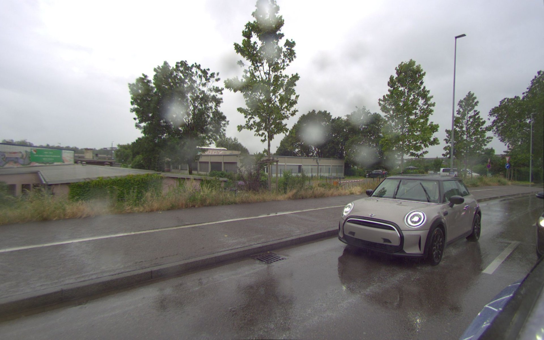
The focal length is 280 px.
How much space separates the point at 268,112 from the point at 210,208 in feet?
15.5

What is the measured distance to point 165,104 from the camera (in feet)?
106

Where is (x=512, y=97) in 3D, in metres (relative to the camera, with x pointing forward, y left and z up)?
(46.40, -40.23, 11.02)

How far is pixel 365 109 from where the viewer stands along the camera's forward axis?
66031 millimetres

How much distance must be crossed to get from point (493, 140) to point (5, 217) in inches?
1323

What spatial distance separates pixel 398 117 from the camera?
19.7 m

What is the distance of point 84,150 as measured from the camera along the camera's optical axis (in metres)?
58.4

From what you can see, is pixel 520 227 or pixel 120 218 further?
pixel 520 227

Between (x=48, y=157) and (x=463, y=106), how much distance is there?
5737cm

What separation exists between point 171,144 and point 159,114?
4.17 meters

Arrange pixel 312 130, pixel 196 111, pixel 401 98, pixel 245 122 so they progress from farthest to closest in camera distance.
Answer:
pixel 312 130 → pixel 196 111 → pixel 401 98 → pixel 245 122

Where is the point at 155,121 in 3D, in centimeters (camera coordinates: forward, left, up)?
(2998, 1198, 466)

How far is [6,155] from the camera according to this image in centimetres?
4202

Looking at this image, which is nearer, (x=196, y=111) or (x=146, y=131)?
(x=146, y=131)

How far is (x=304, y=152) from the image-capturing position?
3064 inches

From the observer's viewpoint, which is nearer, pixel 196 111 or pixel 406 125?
pixel 406 125

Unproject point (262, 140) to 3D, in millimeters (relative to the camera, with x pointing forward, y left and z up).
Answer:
(12909, 266, 1158)

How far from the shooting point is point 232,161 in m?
48.3

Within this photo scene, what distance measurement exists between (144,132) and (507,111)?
6074 cm

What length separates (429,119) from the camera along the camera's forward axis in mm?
19827

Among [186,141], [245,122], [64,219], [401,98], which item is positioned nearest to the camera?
[64,219]

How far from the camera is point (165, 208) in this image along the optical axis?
8086 mm

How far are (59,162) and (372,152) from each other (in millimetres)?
58010
